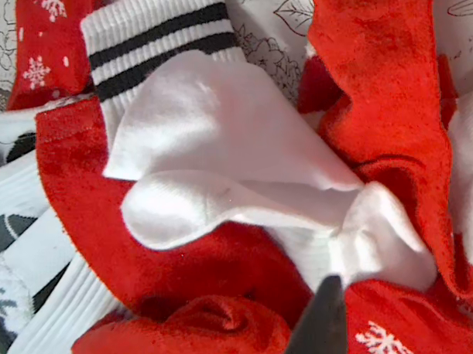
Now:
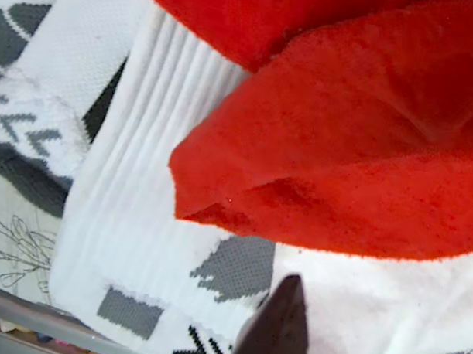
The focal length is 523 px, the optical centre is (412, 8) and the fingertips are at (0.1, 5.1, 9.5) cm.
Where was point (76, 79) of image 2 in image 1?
[35, 271]
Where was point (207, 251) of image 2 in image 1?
out of view
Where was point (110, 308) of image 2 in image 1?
out of view
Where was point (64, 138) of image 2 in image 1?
[18, 308]
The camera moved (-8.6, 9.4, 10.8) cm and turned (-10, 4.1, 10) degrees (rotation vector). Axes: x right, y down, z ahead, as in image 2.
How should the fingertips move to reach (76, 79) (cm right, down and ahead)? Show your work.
Same point in image 1: (35, 271)
Lens distortion: small, but non-square pixels can throw off triangulation
Depth by eye ≈ 17.6 cm
Right of the camera ≈ -11.3 cm
Down from the camera ≈ 2.2 cm
Offset = (right, down, depth) - fingertips = (-11.3, 2.2, 17.6) - (0.1, 5.1, 9.5) = (-11.4, -2.9, 8.1) cm
Between the fingers? no
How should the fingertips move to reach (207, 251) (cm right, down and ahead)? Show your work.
Same point in image 1: out of view, so can't triangulate
Depth by eye ≈ 19.2 cm
Right of the camera ≈ -7.5 cm
Down from the camera ≈ 8.3 cm
Offset = (right, down, depth) - fingertips = (-7.5, 8.3, 19.2) - (0.1, 5.1, 9.5) = (-7.6, 3.2, 9.7) cm
Between the fingers? no
